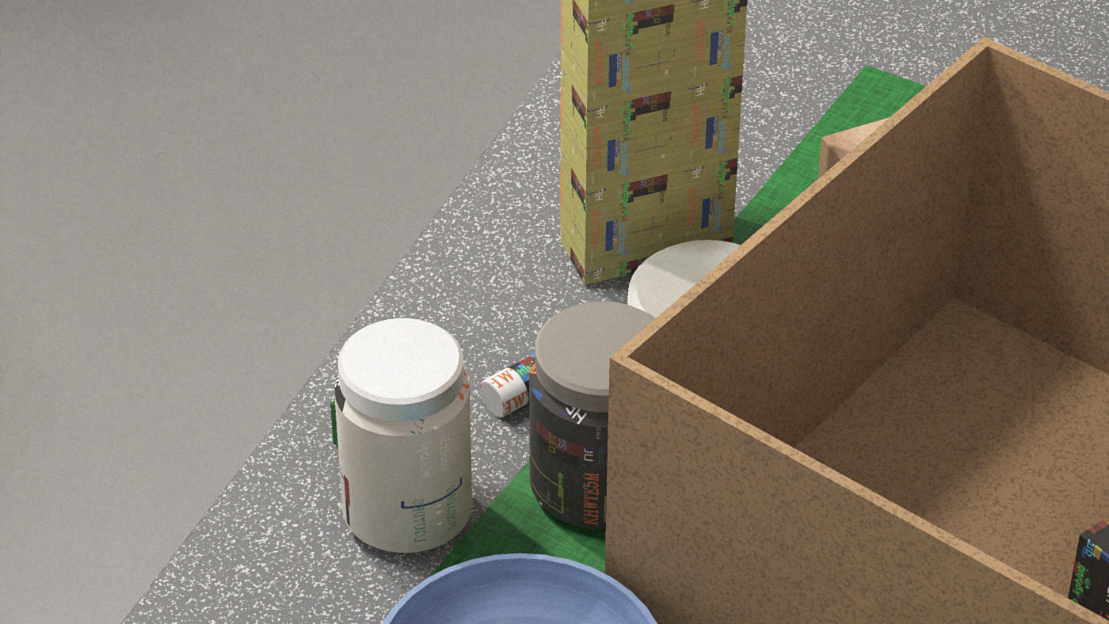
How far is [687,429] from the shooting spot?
121.4 centimetres

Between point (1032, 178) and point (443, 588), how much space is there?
1.213 feet

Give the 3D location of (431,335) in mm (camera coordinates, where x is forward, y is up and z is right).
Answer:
(1328, -11, -58)

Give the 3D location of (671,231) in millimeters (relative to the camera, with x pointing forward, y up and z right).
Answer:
(1508, 43, 63)

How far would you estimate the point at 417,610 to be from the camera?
1.297 metres

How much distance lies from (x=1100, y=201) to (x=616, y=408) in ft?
1.003

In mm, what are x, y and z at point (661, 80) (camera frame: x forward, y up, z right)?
(1435, 118, 54)

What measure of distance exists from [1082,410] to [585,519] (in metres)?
0.269

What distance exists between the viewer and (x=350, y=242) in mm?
2494

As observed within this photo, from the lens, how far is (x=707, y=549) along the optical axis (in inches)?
49.27

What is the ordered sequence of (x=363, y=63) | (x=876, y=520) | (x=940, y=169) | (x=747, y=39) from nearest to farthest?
(x=876, y=520) < (x=940, y=169) < (x=747, y=39) < (x=363, y=63)

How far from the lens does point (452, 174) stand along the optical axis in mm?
2564

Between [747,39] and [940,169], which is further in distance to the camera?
[747,39]

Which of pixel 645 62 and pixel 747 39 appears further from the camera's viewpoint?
pixel 747 39

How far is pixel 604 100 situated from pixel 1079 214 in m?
0.246

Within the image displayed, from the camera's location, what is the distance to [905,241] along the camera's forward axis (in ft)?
4.641

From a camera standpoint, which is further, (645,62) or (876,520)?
(645,62)

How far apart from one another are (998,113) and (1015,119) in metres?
0.010

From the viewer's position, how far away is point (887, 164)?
1355 mm

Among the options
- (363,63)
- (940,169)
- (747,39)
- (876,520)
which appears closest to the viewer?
(876,520)

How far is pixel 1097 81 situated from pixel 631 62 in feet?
1.183

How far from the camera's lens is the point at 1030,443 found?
142.1cm

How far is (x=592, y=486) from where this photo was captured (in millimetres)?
1352
